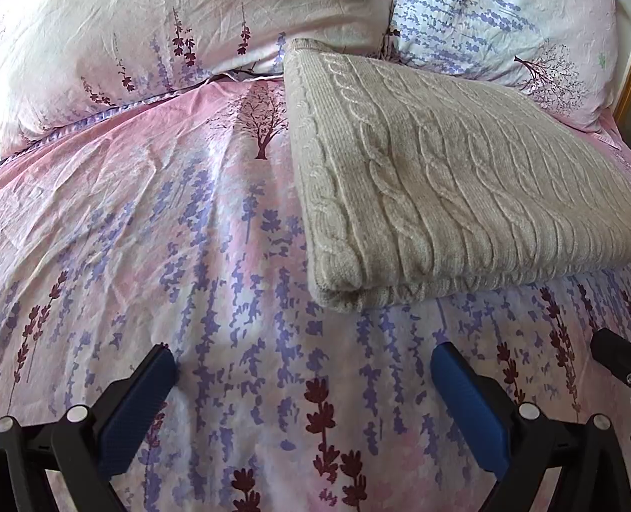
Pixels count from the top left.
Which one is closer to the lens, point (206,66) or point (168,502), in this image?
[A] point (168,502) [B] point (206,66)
A
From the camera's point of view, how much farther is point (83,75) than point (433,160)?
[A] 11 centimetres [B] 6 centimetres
B
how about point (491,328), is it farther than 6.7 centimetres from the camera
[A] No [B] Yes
B
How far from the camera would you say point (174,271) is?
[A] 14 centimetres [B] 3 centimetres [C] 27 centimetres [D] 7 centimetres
A
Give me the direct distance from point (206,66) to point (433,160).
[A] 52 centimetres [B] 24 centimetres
B
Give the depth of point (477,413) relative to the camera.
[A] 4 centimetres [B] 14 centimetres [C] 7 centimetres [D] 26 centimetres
C
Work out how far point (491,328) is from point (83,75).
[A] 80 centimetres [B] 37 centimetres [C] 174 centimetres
B
